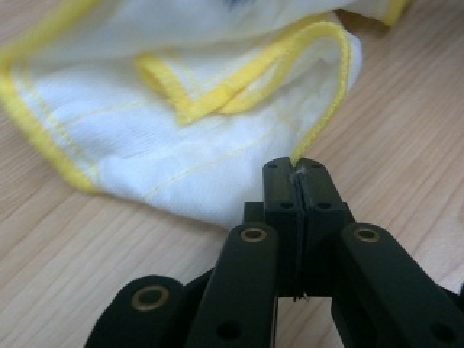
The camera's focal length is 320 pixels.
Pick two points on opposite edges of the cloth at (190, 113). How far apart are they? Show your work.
Physical size ≈ 11.5 cm
Edges: (9, 113), (332, 113)
Apparent size = 332 - 9 = 323 px
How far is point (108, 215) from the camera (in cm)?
12.9
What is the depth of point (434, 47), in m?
0.162
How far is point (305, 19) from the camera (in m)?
0.140
